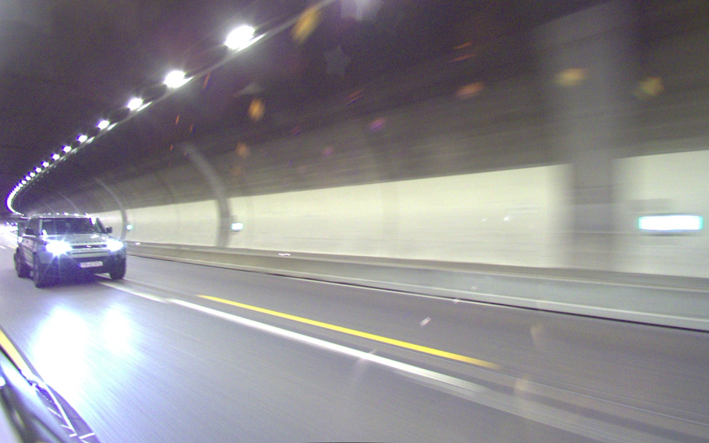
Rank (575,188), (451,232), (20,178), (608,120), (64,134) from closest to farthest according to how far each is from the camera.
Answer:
(608,120), (575,188), (451,232), (64,134), (20,178)

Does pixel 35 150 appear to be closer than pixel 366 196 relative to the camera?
No

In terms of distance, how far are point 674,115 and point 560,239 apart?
3879mm

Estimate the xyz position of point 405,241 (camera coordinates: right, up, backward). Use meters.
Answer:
(2.17, -0.81, -14.18)

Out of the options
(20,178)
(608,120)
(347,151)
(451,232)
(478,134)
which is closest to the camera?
(608,120)

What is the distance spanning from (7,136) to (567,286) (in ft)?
120

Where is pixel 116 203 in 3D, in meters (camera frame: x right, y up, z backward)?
(-23.60, 1.64, -37.36)

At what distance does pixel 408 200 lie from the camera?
46.8 feet

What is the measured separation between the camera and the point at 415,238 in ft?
45.7

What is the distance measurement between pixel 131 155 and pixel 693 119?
2970cm

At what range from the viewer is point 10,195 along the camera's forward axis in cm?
7521

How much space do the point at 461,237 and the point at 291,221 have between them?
9262 millimetres

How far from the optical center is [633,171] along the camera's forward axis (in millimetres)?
9637

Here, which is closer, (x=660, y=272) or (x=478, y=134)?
(x=660, y=272)

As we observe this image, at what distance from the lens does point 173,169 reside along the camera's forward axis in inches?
989

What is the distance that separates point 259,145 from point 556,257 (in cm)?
1364

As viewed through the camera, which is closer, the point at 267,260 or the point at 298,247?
the point at 267,260

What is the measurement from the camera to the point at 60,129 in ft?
83.1

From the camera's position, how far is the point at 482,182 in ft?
40.2

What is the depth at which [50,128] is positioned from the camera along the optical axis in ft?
82.6

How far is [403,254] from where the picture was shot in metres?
14.1

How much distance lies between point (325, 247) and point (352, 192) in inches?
112

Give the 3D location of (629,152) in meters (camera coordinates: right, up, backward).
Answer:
(7.33, 1.72, -9.61)
